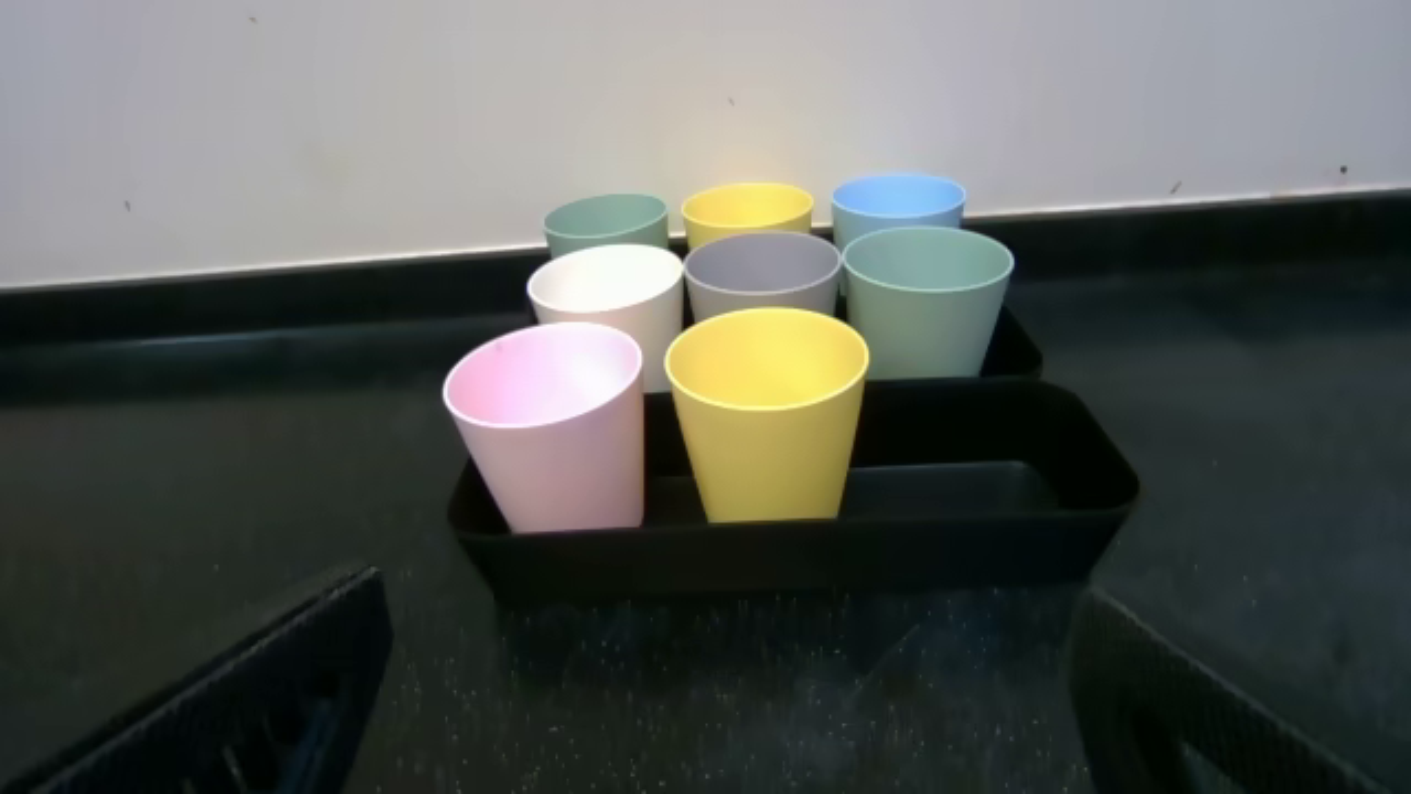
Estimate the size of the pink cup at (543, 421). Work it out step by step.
Real size ≈ 8.2 cm
Endpoints: (542, 325), (546, 530)
Size in pixels = √((546 − 542)² + (530 − 325)²) = 205 px
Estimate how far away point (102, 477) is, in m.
0.398
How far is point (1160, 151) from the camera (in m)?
0.445
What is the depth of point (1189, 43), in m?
0.413
